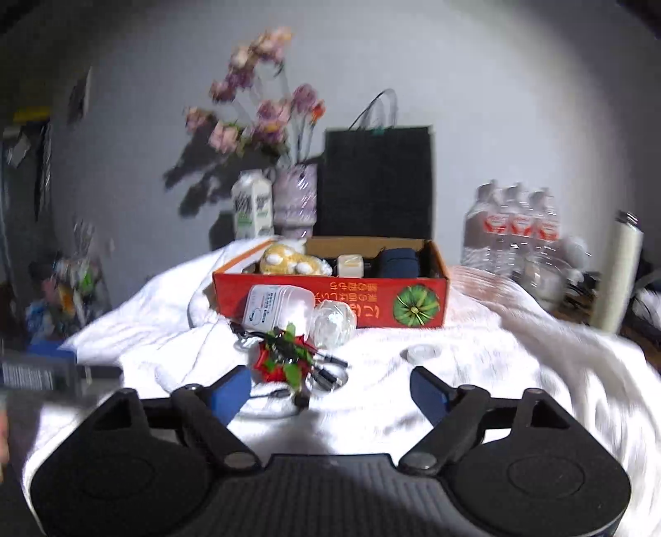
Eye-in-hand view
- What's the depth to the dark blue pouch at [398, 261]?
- About 482 mm.
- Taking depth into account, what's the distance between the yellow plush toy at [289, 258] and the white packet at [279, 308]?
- About 157 mm.
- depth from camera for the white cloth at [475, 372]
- About 288 mm.
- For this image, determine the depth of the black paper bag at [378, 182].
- About 607 mm.
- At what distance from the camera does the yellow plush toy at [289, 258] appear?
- About 469 mm.
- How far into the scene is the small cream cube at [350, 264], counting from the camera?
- About 517 mm.
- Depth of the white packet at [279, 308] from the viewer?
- About 330 mm.
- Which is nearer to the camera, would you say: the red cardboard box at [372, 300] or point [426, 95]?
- The red cardboard box at [372, 300].
